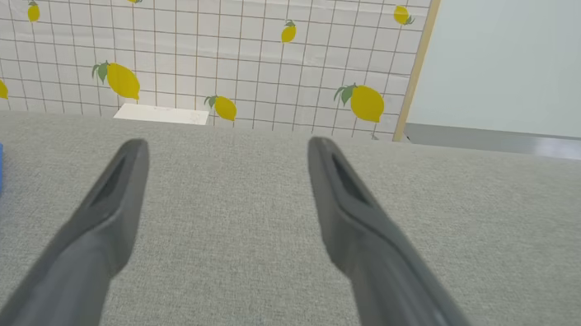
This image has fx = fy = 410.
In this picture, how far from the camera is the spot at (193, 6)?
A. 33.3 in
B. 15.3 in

A

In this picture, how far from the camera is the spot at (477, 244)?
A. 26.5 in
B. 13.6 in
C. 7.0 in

B

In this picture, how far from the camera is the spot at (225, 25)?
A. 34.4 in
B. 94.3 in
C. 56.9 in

A

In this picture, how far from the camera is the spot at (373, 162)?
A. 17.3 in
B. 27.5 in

A

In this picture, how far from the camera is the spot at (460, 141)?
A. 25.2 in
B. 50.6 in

B

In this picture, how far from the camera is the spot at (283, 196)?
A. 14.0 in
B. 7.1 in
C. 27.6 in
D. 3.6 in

A

